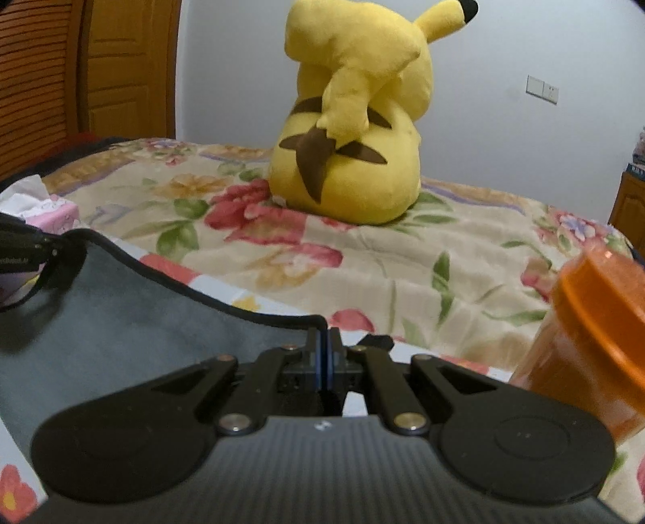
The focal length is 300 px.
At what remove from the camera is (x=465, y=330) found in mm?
258

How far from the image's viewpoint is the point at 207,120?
1524 mm

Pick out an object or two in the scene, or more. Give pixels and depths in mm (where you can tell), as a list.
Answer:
- orange lidded jar (597, 339)
- towel (121, 315): 197 mm

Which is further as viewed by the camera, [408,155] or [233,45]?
[233,45]

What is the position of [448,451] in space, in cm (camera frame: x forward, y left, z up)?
(4.4, -2.3, -3.5)

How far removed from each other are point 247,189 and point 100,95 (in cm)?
129.4

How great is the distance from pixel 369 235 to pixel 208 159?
49.5 cm

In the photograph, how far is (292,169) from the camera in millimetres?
402

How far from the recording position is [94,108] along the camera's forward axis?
3.245 ft

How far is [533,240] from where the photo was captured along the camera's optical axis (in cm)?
45.5

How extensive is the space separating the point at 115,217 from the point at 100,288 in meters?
0.279

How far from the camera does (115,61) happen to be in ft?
3.183

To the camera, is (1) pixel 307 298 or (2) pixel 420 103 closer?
(1) pixel 307 298

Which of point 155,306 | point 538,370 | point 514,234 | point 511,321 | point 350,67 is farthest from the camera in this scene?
point 514,234

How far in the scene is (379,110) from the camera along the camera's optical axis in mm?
383

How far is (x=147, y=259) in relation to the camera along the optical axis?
269 millimetres

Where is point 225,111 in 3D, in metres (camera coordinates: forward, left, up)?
(1.465, 0.554, 0.857)

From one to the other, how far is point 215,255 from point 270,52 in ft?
4.578
